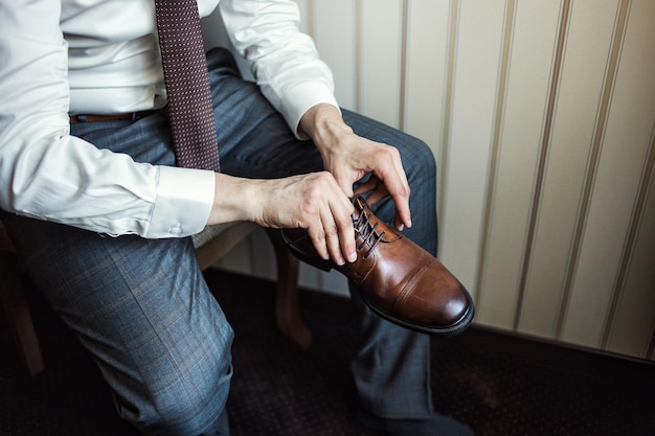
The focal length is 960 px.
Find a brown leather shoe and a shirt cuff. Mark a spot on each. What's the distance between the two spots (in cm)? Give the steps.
Brown leather shoe: pixel (394, 276), depth ≈ 125.9 cm
Shirt cuff: pixel (181, 202), depth ≈ 117.6 cm
Offset in the image plane ≈ 28.6 cm
Depth offset = 125.9 − 117.6 = 8.3 cm
Straight-line distance = √(offset in the image plane² + depth offset²) = √(28.6² + 8.3²) = 29.8 cm
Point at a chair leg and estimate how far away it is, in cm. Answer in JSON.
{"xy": [288, 294], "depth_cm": 170.9}
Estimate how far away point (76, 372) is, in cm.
169.7
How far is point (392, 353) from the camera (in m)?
1.429
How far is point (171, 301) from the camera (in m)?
1.225
